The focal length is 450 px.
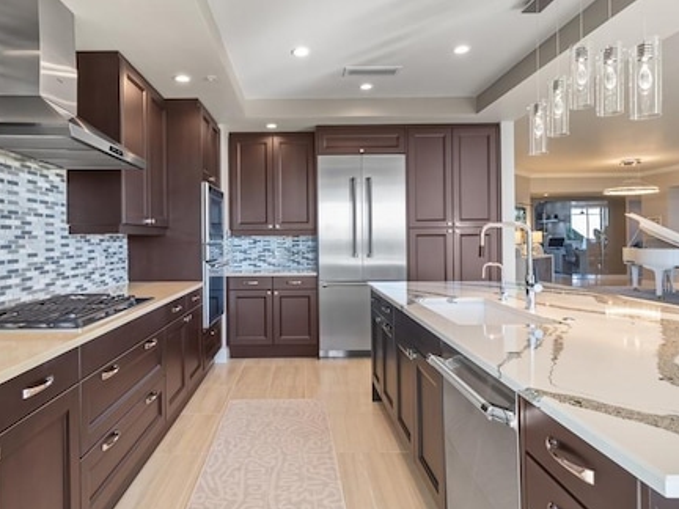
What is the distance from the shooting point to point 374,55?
351 cm

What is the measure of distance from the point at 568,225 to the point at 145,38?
12019 millimetres

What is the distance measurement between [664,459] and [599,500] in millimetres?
198

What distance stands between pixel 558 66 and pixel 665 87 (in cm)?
211

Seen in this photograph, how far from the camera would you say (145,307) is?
2345 millimetres

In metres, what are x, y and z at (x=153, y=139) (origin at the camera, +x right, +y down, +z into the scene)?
(-1.48, -0.91, 3.44)

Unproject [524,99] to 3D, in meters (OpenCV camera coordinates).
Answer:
(1.62, -1.38, 4.20)

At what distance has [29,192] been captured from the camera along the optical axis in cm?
230

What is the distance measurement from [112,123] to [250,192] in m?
2.27

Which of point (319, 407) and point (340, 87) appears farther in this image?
point (340, 87)

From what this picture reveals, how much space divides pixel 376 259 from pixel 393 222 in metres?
0.44

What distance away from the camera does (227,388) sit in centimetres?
377

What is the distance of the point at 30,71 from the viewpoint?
1.91 meters

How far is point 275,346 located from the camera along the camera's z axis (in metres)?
4.83

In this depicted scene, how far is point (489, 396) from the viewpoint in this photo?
1296 mm

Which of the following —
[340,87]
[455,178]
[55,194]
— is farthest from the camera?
[455,178]

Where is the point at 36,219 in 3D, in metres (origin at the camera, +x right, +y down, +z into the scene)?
(-1.69, -0.20, 2.37)

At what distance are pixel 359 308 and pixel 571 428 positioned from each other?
3977 millimetres

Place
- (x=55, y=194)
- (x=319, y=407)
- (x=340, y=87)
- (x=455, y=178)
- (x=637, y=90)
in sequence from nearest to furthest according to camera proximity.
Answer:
(x=637, y=90), (x=55, y=194), (x=319, y=407), (x=340, y=87), (x=455, y=178)

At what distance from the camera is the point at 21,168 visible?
2237 millimetres

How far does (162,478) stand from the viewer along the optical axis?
2300mm

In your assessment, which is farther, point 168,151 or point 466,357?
point 168,151

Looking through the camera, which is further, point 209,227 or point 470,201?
point 470,201
